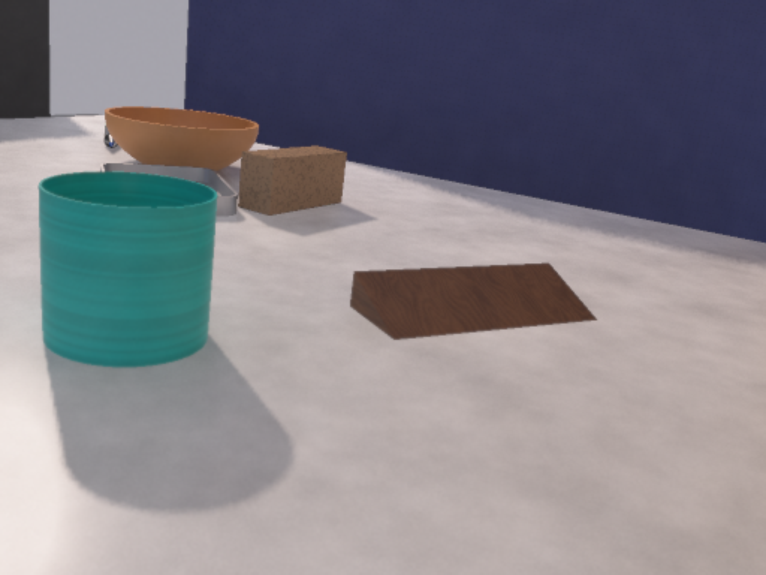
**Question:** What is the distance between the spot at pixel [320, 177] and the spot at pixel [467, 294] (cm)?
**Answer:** 25

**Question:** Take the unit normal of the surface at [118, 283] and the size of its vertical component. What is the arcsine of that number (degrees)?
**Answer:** 1

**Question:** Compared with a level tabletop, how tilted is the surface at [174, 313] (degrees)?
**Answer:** 89

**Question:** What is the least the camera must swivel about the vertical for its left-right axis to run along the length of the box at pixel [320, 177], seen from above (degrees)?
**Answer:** 58

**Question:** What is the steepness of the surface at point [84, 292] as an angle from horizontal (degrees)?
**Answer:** 89

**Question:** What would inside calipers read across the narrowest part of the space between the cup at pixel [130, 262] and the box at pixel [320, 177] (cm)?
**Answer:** 23

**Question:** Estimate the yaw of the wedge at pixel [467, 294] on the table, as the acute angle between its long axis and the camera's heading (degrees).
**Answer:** 58

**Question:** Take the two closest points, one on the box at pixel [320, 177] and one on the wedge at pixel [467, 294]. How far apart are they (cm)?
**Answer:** 20

